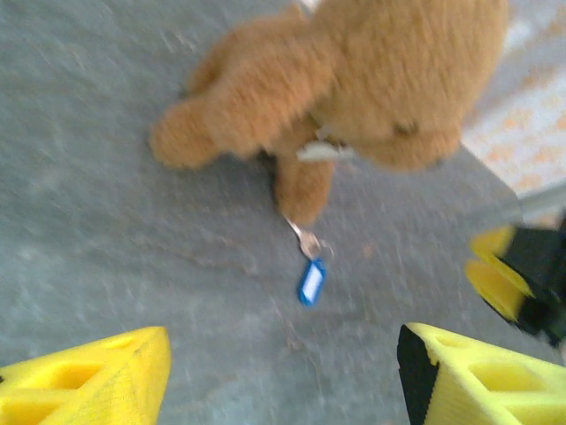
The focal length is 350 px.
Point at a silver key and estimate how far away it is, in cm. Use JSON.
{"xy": [306, 240], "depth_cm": 33.3}
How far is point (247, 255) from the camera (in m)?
0.29
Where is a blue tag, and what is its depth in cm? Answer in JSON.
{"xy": [310, 282], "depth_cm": 31.5}
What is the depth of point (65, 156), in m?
0.23
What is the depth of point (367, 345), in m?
0.34
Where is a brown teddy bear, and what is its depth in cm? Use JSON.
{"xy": [355, 88], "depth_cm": 17.4}
